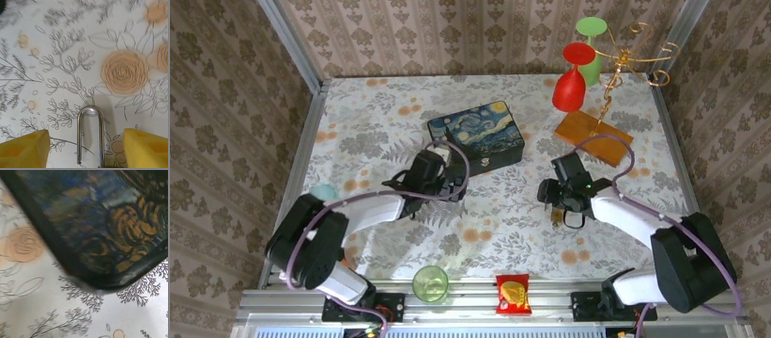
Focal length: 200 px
Q1. To get the tool pointing straight at the starry-night box at (133, 196), which way do I go and by how much, in cm? Roughly is fine.
A1. right 1 centimetre; up 6 centimetres

